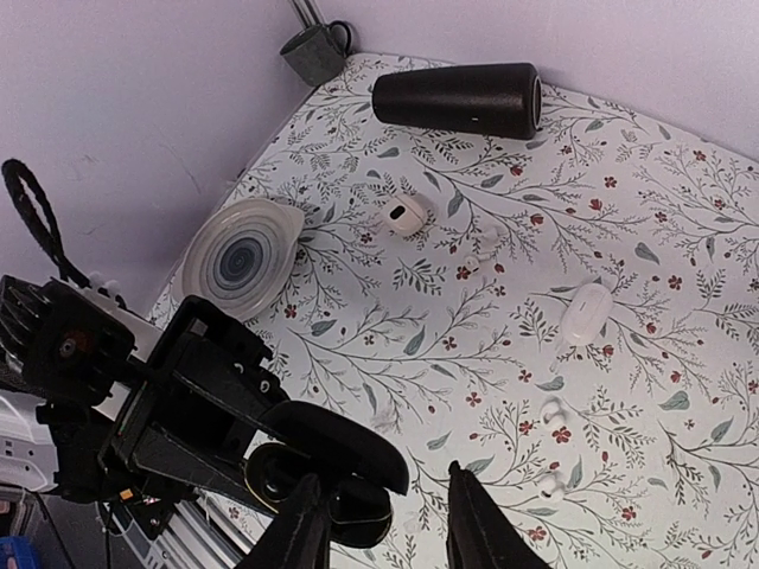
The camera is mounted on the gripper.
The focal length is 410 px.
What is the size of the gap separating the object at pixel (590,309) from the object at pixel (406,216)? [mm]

185

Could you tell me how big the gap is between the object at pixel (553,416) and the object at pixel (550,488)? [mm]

42

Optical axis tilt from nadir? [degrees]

30

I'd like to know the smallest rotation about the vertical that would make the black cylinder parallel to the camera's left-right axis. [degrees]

18

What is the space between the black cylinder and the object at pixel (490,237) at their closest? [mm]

115

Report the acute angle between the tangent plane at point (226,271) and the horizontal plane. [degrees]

1

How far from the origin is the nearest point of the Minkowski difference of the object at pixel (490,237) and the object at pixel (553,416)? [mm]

169

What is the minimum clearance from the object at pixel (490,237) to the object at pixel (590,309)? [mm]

105

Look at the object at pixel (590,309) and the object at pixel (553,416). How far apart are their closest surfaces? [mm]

53

